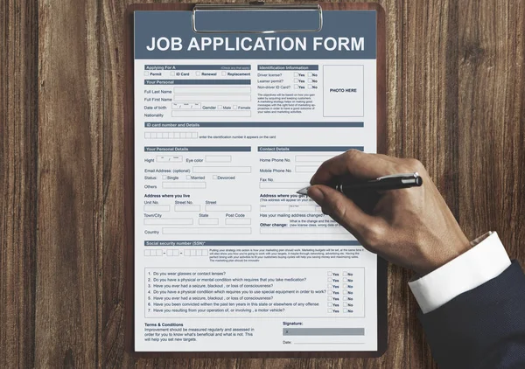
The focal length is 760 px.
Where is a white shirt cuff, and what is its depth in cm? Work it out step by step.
Location: (461, 273)
Edge pixels: (417, 301), (503, 247)
Size in pixels = sqrt((503 - 417)^2 + (301 - 247)^2) = 102 px
Actual size ≈ 8.5 cm
Distance from the camera = focal length * actual size / size in pixels = 760 * 8.5 / 102 = 63.3 cm
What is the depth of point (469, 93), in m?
0.678
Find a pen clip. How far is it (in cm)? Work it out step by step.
Location: (400, 176)
Edge pixels: (376, 178), (418, 174)
Size in pixels = sqrt((418 - 376)^2 + (178 - 174)^2) = 42 px
Actual size ≈ 3.6 cm
Distance from the camera = focal length * actual size / size in pixels = 760 * 3.6 / 42 = 65.1 cm
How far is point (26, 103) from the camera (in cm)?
67.9
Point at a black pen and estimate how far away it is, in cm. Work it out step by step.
Location: (377, 184)
Edge pixels: (297, 192), (422, 178)
Size in pixels = sqrt((422 - 297)^2 + (192 - 178)^2) = 126 px
Actual size ≈ 10.7 cm
Distance from the camera = focal length * actual size / size in pixels = 760 * 10.7 / 126 = 64.5 cm
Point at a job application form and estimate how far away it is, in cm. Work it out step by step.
Location: (249, 186)
Edge pixels: (249, 34), (249, 349)
Size in pixels = 349 - 34 = 315 px
Actual size ≈ 28.1 cm
Distance from the camera = focal length * actual size / size in pixels = 760 * 28.1 / 315 = 67.8 cm
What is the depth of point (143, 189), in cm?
67.6
